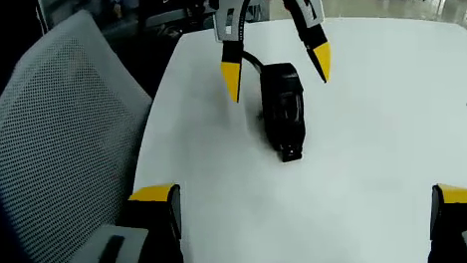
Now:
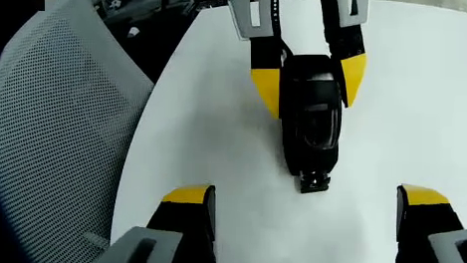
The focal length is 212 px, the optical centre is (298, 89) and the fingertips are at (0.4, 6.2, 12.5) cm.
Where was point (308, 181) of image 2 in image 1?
[287, 152]
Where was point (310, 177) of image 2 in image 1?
[287, 149]
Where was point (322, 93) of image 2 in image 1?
[290, 85]
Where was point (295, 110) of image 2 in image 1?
[272, 97]
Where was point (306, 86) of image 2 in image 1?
[277, 82]
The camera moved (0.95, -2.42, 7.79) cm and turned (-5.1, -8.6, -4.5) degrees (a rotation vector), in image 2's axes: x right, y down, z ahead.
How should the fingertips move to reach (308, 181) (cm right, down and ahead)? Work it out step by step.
Same point in image 1: (287, 152)
Lens distortion: too large to triangulate
Depth by eye ≈ 16.3 cm
Right of the camera ≈ 0.8 cm
Down from the camera ≈ 7.6 cm
Offset = (right, down, depth) - fingertips = (0.8, 7.6, 16.3) - (0.4, 6.2, 12.5) = (0.4, 1.4, 3.8) cm
Is that point where the fingertips would close? no
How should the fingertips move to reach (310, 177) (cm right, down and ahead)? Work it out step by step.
Same point in image 1: (287, 149)
Lens distortion: small
With the camera's turn undone = (287, 149) rotated by (5.1, 8.6, 4.5) degrees = (315, 129)
Disparity in y = 129 - 177 = -48 px
Pixels from centre = 129 - 89 = 40 px
Depth = (focal length * move down - pixels from centre * move ahead) / disparity = (212 * (-2.42) - 40 * 7.79) / (-48) = (-513.04 - 311.6) / (-48) = -824.64 / (-48) = 17.2 cm
Right of the camera ≈ 1.0 cm
Down from the camera ≈ 7.7 cm
Offset = (right, down, depth) - fingertips = (1.0, 7.7, 17.2) - (0.4, 6.2, 12.5) = (0.6, 1.5, 4.7) cm
Is that point where the fingertips would close? no
